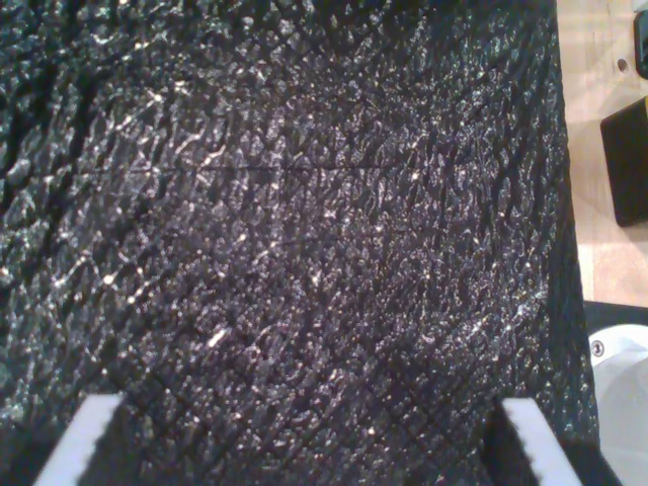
The depth of point <537, 264> is 23.0 cm.
Subtracting the depth of point <123, 416> from that of point <536, 304> gives 10.2 cm.
Along the camera's viewing axis, point <13, 394> is 16.5 cm out.
The range from the camera to point <271, 397> is 18.7 cm.
Point <284, 175> has a depth from the camera of 20.5 cm.
Along the camera's viewing axis, point <554, 148> is 25.6 cm out.
